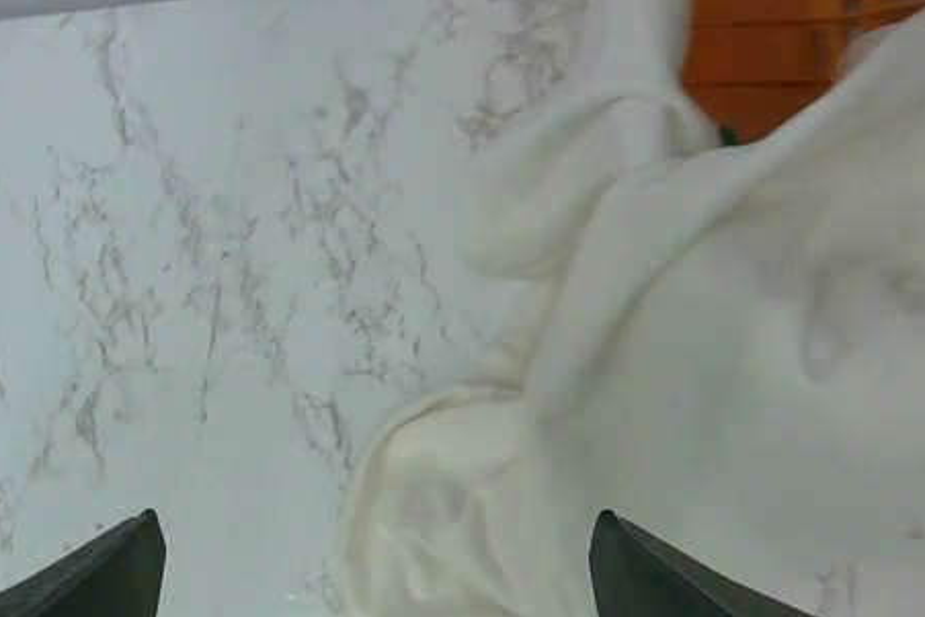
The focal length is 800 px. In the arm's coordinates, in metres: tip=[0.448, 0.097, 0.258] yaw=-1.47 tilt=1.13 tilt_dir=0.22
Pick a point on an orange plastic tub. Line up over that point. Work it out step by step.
Orange plastic tub: at (782, 3)
Spot straight below the gripper: (505, 593)
Gap right in the picture ≈ 0.149 m
Gap up in the picture ≈ 0.274 m
Picture right, in the arm's axes = (cos(yaw), sin(yaw)) = (cos(-1.47), sin(-1.47)) = (0.101, -0.995)
Picture up, in the arm's axes = (-sin(yaw), cos(yaw)) = (0.995, 0.101)
Move = gap right × picture right + gap up × picture up = 0.149 × (0.101, -0.995) + 0.274 × (0.995, 0.101) = (0.288, -0.121) m
Goal = tip + move = (0.448, 0.097) + (0.288, -0.121) = (0.736, -0.024) m
Length of the move = √(0.288² + (-0.121)²) = 0.312 m
Already lined up (within 0.02 m)? 0.312 ≥ 0.02, so no
